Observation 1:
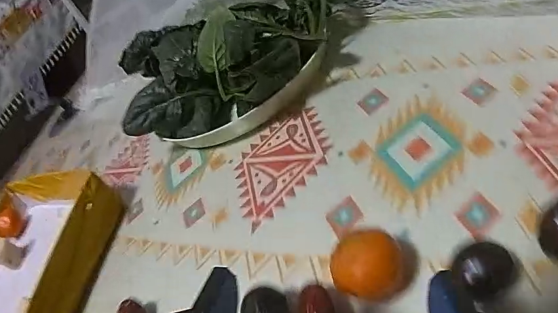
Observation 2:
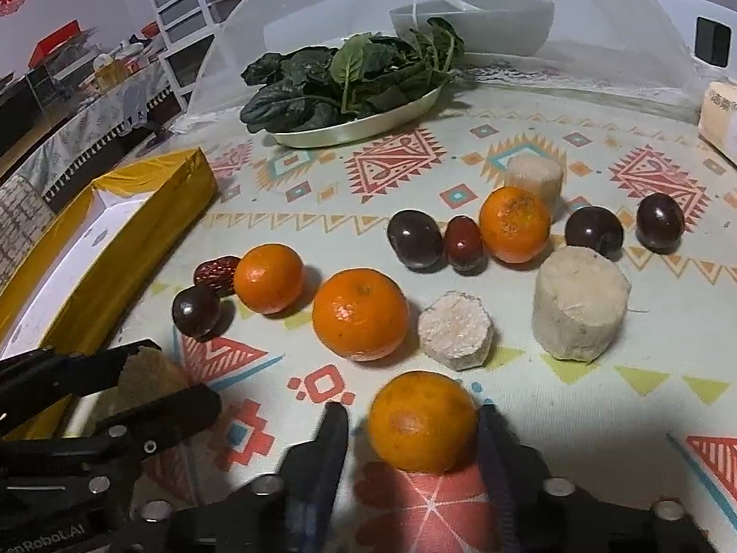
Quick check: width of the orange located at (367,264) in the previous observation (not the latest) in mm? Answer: 31
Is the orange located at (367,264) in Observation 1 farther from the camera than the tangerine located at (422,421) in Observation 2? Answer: yes
